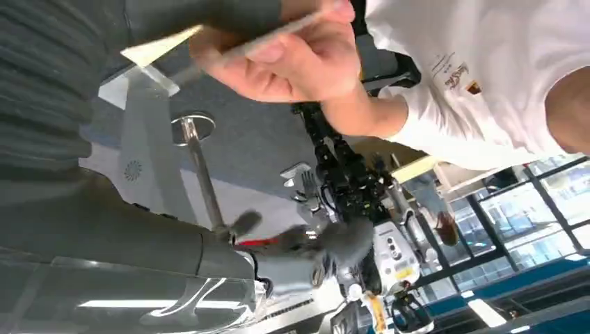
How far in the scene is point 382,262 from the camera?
170.4 cm

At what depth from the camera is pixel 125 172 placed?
1316 mm

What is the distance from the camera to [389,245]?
5.701 ft

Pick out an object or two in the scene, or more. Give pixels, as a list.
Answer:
- thin pale card (158, 46)

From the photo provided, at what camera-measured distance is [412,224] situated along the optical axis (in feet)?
6.392

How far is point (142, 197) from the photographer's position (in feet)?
4.134

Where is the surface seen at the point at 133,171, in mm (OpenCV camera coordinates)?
(-703, 10, 1302)

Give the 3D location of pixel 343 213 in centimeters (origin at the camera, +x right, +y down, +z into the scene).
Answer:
(30.0, 27.9, 188.7)

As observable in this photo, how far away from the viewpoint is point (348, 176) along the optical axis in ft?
6.552

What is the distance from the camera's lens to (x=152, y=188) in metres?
1.254

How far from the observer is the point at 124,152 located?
134.2 centimetres
